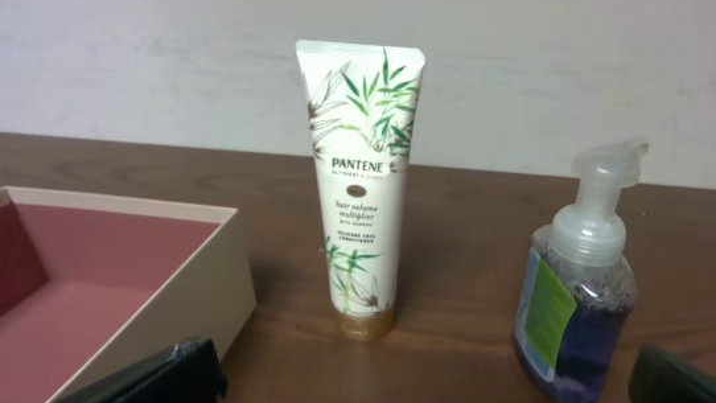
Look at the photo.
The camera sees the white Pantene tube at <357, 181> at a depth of 10.5 in.
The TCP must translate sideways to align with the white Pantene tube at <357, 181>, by 1.6 in to the left.
